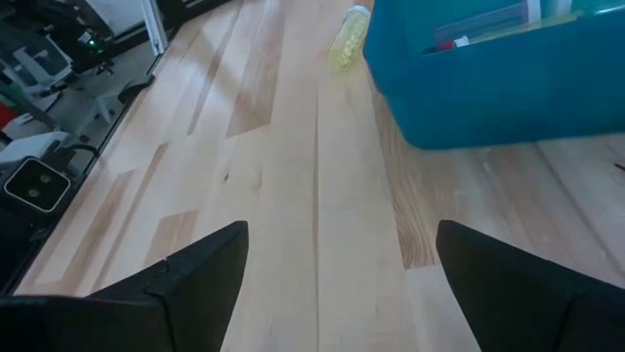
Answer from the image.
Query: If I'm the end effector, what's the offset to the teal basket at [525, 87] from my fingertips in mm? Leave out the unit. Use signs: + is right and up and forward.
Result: (+83, +44, +48)
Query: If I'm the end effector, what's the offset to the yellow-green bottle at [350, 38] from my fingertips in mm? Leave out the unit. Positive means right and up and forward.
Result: (+22, +73, +214)
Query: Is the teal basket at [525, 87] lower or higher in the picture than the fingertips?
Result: higher
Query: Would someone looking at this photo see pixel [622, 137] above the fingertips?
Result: yes
